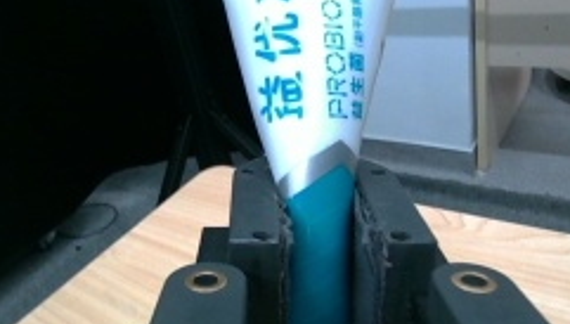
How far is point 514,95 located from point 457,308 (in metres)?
1.756

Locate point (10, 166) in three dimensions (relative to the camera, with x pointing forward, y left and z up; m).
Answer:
(1.221, 0.668, -0.012)

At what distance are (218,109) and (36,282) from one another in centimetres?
68.0

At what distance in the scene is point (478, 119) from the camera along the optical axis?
4.661 ft

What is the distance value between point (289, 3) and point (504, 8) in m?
1.328

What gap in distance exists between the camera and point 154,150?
1.562 meters

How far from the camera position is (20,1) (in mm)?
1157

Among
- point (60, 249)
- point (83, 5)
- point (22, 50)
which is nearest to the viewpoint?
point (22, 50)

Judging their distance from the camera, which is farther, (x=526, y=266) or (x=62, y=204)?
(x=62, y=204)

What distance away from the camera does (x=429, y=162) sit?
1.550 m

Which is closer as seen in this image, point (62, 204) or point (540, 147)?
point (62, 204)

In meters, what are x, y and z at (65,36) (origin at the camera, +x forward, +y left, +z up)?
(1.260, 0.549, 0.313)

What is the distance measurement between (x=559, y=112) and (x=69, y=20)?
1.493 meters

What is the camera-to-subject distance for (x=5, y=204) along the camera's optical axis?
48.56 inches

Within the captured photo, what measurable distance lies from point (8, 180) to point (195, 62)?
548mm

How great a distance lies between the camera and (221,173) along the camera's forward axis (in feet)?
1.894

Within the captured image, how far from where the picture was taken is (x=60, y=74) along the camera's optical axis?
4.169 ft

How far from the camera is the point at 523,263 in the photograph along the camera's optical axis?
0.384 m

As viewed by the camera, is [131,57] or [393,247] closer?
[393,247]

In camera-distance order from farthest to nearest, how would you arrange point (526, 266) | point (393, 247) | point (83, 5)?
1. point (83, 5)
2. point (526, 266)
3. point (393, 247)

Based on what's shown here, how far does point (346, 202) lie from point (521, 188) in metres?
1.450

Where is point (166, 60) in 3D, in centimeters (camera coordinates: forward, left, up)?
(134.6, 31.2, 26.8)

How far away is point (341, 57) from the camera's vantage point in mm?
82
